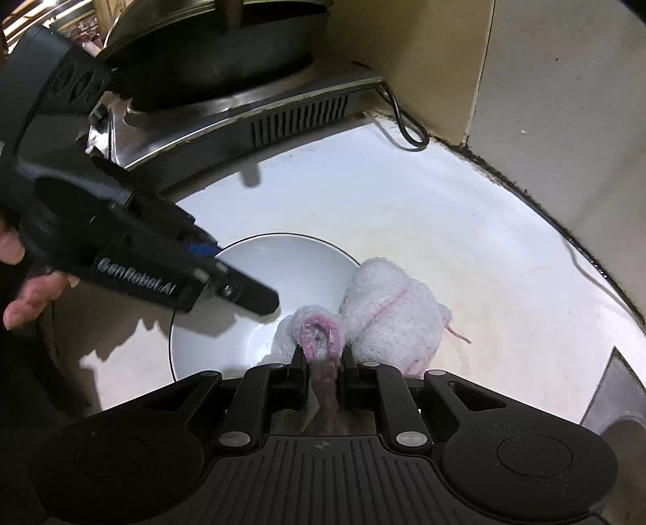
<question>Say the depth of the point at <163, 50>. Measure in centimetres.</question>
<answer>20.3 centimetres, roughly.</answer>
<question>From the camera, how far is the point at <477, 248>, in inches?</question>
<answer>About 10.8 inches from the camera.</answer>
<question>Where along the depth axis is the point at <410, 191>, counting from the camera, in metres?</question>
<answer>That's 0.323 metres.</answer>
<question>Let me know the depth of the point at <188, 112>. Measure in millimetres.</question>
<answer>I'd say 280 millimetres.</answer>
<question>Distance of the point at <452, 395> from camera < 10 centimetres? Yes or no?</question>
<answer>yes</answer>
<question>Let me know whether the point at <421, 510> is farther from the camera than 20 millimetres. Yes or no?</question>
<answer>yes</answer>
